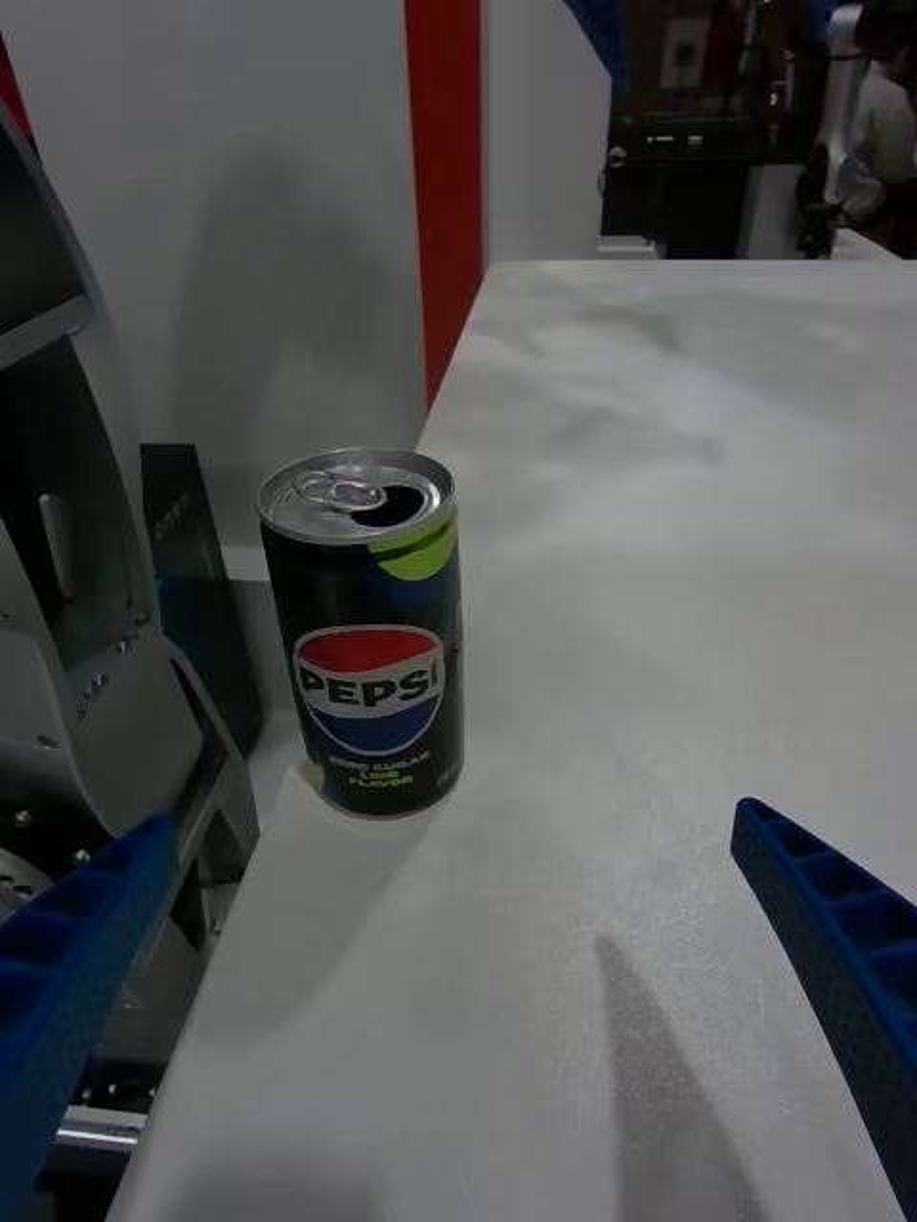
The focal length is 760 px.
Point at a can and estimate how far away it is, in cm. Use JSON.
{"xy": [363, 575], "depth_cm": 18.0}
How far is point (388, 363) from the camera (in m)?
1.063
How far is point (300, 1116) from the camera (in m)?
0.163
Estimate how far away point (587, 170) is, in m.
2.636
